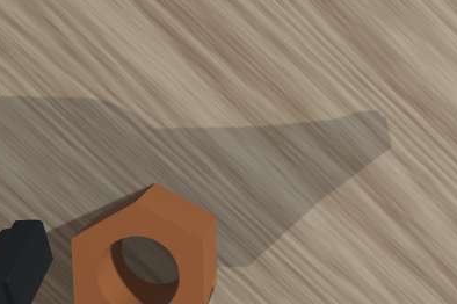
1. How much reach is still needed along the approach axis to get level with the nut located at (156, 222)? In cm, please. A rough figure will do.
3 centimeters
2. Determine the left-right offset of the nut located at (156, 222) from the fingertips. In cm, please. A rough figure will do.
4 centimeters to the left
